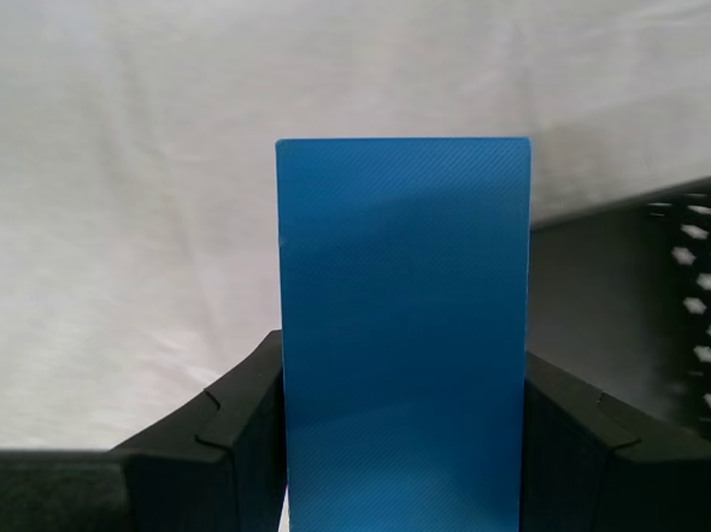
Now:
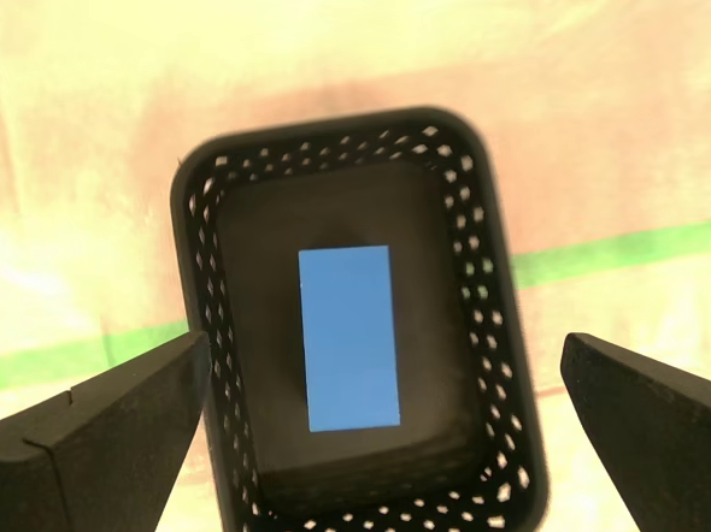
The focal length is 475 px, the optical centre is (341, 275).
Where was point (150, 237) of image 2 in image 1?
hidden
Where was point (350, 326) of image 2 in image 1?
hidden
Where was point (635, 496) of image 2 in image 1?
on the gripper
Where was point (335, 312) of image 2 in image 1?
hidden
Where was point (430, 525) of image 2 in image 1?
out of view
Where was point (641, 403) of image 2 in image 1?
on the gripper
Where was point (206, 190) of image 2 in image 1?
hidden
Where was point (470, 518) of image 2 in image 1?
out of view
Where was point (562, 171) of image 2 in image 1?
out of view
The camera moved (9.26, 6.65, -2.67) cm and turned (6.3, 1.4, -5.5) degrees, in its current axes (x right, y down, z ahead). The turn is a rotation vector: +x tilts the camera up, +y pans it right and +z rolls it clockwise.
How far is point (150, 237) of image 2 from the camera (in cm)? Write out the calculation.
Same point in image 1: hidden, so can't triangulate
Estimated depth: about 24.3 cm
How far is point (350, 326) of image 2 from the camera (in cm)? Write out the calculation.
Same point in image 1: hidden, so can't triangulate
Estimated depth: about 21.0 cm
